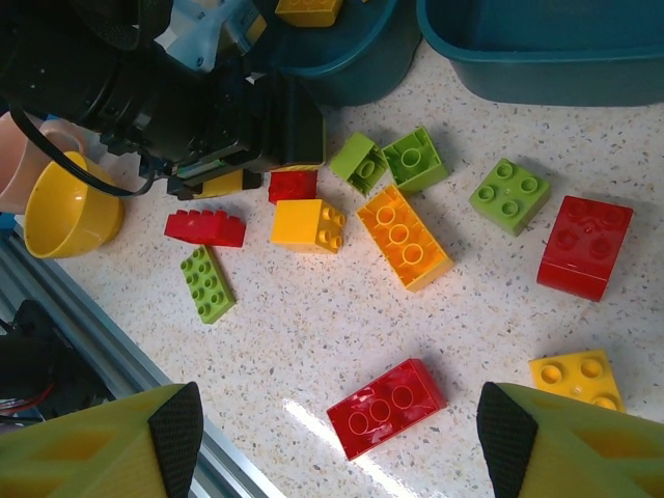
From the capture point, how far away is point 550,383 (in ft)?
0.591

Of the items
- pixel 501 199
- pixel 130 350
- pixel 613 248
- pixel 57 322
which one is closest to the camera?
pixel 613 248

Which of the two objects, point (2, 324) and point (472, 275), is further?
point (2, 324)

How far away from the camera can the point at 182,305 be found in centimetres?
36.4

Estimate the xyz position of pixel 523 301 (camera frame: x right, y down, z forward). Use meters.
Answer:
(0.108, 0.027, 0.230)

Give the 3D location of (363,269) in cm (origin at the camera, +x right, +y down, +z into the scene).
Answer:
(2.1, 1.1, 28.4)

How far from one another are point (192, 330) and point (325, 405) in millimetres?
143

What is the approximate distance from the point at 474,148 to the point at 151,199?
1.054 feet

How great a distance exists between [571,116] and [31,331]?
55.9cm

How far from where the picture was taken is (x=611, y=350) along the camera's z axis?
0.673ft

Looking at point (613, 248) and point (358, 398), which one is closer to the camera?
point (613, 248)

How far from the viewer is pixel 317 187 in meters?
0.319

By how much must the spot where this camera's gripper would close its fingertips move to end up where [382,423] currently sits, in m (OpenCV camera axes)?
(0.027, 0.063, 0.138)

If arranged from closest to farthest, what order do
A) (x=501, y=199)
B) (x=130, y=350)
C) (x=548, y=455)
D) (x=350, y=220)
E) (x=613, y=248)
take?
(x=548, y=455) → (x=613, y=248) → (x=501, y=199) → (x=350, y=220) → (x=130, y=350)

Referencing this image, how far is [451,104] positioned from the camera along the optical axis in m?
0.280

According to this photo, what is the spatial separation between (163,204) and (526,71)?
34.1cm

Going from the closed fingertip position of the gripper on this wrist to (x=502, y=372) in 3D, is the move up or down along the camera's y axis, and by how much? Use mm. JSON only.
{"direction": "down", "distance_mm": 33}

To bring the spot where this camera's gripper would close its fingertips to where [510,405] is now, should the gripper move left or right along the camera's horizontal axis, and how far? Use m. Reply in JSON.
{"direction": "right", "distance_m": 0.033}

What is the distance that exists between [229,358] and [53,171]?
29.2cm

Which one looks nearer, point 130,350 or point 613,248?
point 613,248

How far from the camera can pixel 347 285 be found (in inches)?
11.30

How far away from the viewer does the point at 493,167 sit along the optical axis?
0.839ft

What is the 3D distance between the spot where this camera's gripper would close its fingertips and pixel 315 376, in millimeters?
197

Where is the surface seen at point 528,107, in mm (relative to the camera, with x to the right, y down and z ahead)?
(123, -92, 253)

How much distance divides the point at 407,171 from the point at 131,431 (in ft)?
0.762

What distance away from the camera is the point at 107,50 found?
7.22 inches

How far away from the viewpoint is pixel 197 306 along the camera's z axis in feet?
1.126
